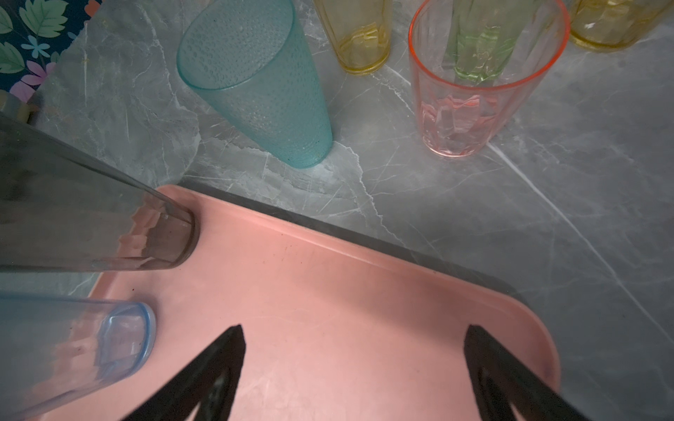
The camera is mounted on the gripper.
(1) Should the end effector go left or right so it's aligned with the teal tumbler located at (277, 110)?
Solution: left
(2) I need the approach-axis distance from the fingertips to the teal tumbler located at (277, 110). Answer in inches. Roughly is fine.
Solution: 4 in
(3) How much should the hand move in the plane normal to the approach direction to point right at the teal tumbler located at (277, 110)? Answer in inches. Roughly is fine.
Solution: left 2 in and up 3 in
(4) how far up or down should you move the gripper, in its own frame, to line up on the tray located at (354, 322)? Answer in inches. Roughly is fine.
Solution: down 3 in
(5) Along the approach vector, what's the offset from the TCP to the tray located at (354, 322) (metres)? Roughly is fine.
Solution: 0.06 m
